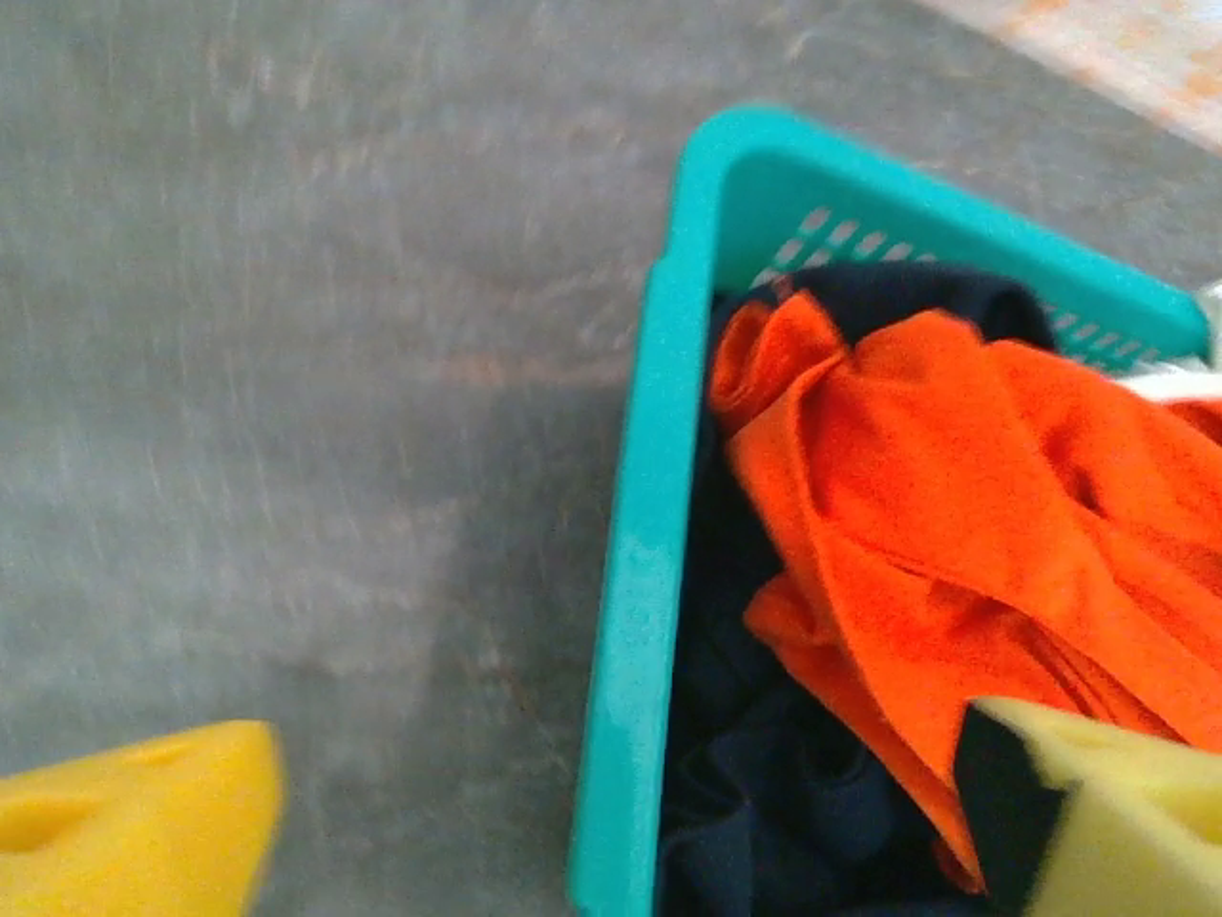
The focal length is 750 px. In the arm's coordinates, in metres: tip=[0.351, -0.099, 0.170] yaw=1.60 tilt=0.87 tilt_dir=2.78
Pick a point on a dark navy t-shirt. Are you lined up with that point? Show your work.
Dark navy t-shirt: pixel (764, 820)
Spot straight below the gripper: (407, 730)
Offset right in the image ≈ 0.065 m
Offset up in the image ≈ -0.020 m
Image right, in the arm's axes = (cos(yaw), sin(yaw)) = (cos(1.60), sin(1.60)) = (-0.029, 1.000)
Image up, in the arm's axes = (-sin(yaw), cos(yaw)) = (-1.000, -0.029)
Move = offset right · image right + offset up · image up = 0.065 · (-0.029, 1.000) + (-0.020) · (-1.000, -0.029) = (0.018, 0.066) m
Goal = tip + move = (0.351, -0.099) + (0.018, 0.066) = (0.369, -0.033) m
Distance to move = √(0.018² + 0.066²) = 0.068 m
Lined up (within 0.02 m)? 0.068 ≥ 0.02, so no
